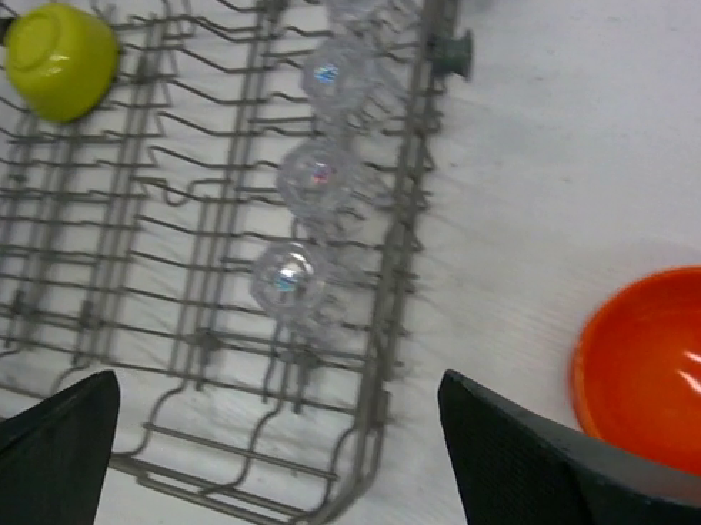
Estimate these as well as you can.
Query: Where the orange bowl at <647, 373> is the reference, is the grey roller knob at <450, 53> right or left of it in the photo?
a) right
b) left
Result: b) left
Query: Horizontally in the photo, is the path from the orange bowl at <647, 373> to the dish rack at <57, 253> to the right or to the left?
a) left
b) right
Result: a) left
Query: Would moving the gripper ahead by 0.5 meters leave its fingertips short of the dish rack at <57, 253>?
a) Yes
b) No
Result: b) No
